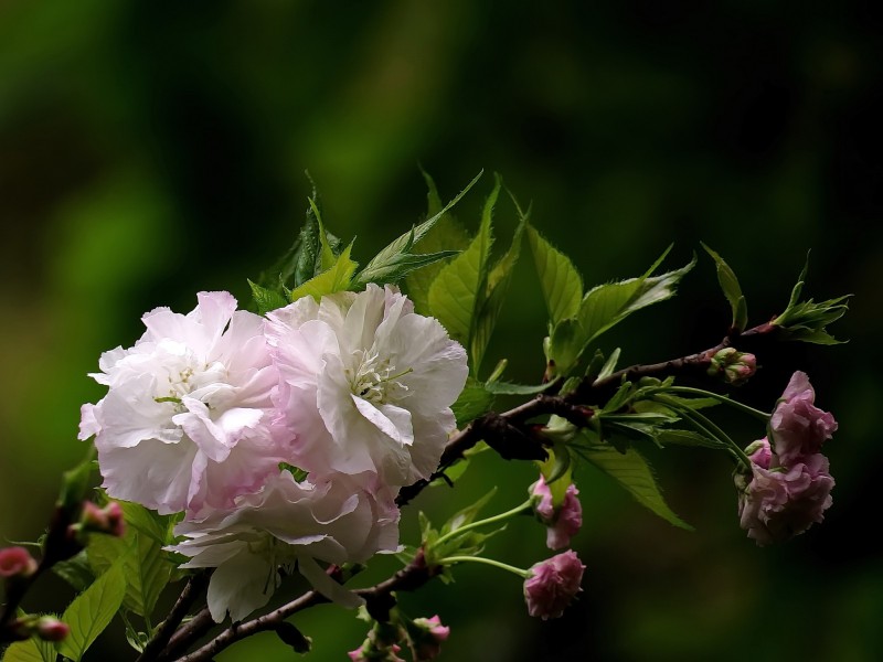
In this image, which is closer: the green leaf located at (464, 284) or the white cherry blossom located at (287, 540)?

The white cherry blossom.

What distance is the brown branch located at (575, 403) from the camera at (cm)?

39.9 centimeters.

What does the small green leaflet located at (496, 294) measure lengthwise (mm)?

43 millimeters.

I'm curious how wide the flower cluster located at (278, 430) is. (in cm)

8.3 centimeters.

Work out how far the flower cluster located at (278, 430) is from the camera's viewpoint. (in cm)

35.5 centimeters.

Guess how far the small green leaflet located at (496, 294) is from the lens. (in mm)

416 millimeters.

